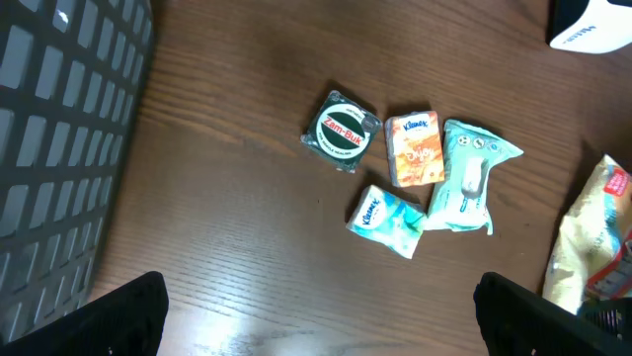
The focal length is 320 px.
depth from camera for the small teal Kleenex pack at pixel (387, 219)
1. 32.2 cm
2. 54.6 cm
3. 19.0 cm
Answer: 1
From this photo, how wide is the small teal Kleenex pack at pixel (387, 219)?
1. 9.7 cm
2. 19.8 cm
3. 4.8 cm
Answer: 3
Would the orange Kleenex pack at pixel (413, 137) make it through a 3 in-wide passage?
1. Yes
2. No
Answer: 1
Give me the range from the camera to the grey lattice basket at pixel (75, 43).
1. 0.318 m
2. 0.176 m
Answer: 2
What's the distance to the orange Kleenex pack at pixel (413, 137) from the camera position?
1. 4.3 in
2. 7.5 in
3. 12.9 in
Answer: 3
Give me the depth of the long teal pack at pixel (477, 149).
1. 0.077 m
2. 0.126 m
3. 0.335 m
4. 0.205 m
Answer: 3
